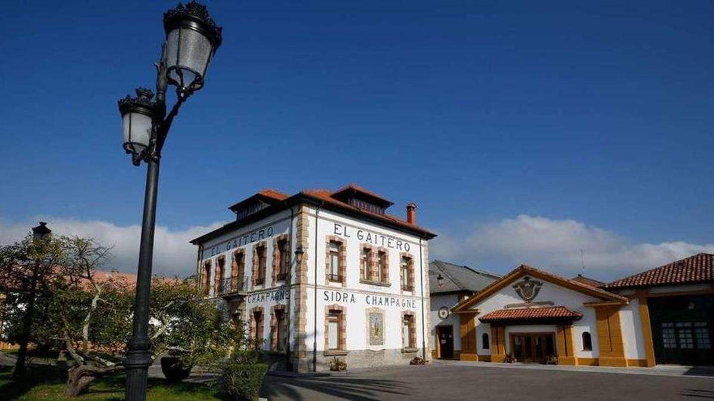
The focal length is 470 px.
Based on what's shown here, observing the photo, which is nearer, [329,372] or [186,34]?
[186,34]

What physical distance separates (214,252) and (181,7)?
25579 millimetres

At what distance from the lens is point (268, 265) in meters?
23.0

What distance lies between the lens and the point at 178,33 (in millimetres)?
3926

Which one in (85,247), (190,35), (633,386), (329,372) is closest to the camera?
(190,35)

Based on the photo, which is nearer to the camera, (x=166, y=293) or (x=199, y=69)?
(x=199, y=69)

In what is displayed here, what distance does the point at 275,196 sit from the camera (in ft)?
82.6

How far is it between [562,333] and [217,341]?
63.3 feet

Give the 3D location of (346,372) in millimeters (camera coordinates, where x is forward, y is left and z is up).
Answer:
(20016, 443, -7341)

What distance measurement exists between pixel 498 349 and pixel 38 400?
2318 cm

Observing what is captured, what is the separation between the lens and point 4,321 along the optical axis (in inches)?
495

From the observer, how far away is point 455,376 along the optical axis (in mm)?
18625

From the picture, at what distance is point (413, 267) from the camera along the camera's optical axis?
27047 millimetres

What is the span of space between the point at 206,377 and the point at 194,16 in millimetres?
16420

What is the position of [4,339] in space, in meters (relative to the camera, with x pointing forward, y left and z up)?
(13.09, 9.81, -3.87)

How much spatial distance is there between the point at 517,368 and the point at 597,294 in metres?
5.62

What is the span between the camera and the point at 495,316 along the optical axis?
88.9ft

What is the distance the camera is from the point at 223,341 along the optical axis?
12773 mm

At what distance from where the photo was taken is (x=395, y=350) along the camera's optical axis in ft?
80.1

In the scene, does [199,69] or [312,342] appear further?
[312,342]

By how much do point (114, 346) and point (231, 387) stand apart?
3.08 m

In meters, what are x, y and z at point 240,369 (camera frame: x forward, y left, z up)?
(11.07, 2.75, -3.99)

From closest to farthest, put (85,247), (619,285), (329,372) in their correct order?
(85,247) < (329,372) < (619,285)
